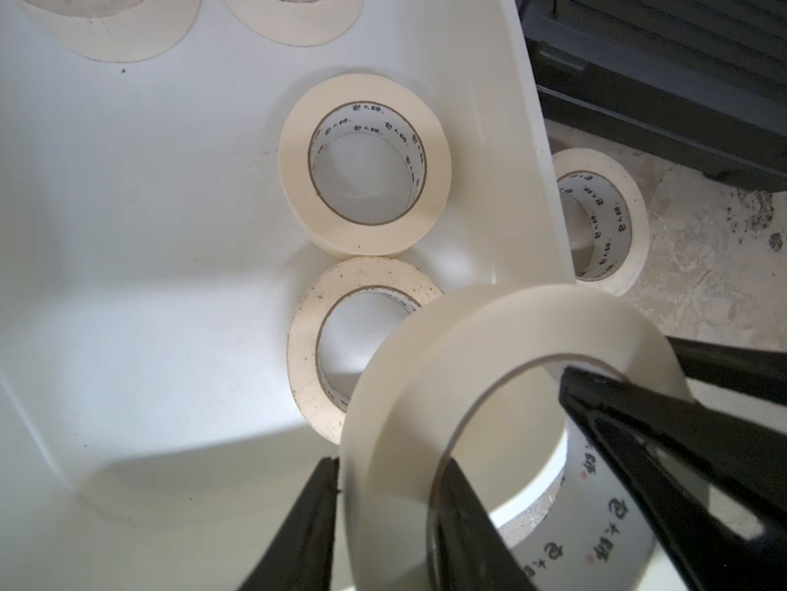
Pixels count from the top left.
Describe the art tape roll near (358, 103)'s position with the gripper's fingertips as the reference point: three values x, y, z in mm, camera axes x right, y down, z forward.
(-21, -169, 129)
